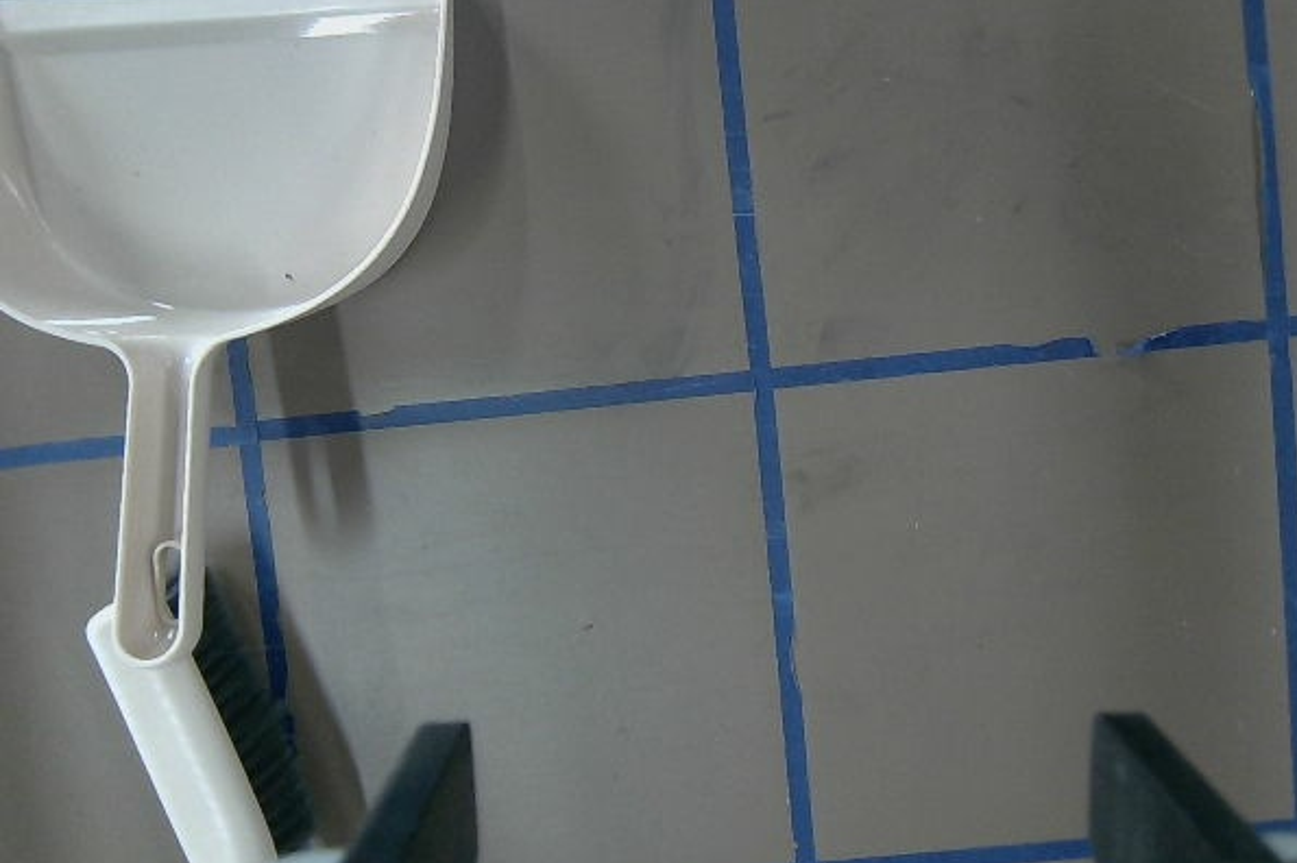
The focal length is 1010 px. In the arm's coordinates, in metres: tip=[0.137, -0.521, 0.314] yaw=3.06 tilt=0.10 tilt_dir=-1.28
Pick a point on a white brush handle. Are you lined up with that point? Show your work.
White brush handle: pixel (177, 728)
Where the gripper would land: (755, 497)
Offset right in the picture: about -0.250 m
Offset up in the picture: about -0.089 m
Picture right, in the arm's axes = (cos(yaw), sin(yaw)) = (cos(3.06), sin(3.06)) = (-0.997, 0.082)
Picture up, in the arm's axes = (-sin(yaw), cos(yaw)) = (-0.082, -0.997)
Move = offset right * picture right + offset up * picture up = -0.250 * (-0.997, 0.082) + (-0.089) * (-0.082, -0.997) = (0.257, 0.068) m
New position = tip + move = (0.137, -0.521) + (0.257, 0.068) = (0.394, -0.453) m
Distance to move = sqrt(0.257^2 + 0.068^2) = 0.266 m
Lined up (within 0.02 m)? 0.266 >= 0.02, so no
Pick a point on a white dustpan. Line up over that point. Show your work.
White dustpan: pixel (221, 151)
Where the gripper would land: (755, 497)
Offset right in the picture: about -0.243 m
Offset up in the picture: about 0.166 m
Picture right, in the arm's axes = (cos(yaw), sin(yaw)) = (cos(3.06), sin(3.06)) = (-0.997, 0.082)
Picture up, in the arm's axes = (-sin(yaw), cos(yaw)) = (-0.082, -0.997)
Move = offset right * picture right + offset up * picture up = -0.243 * (-0.997, 0.082) + 0.166 * (-0.082, -0.997) = (0.229, -0.185) m
New position = tip + move = (0.137, -0.521) + (0.229, -0.185) = (0.366, -0.706) m
Distance to move = sqrt(0.229^2 + (-0.185)^2) = 0.294 m
Lined up already (within 0.02 m)? 0.294 >= 0.02, so no
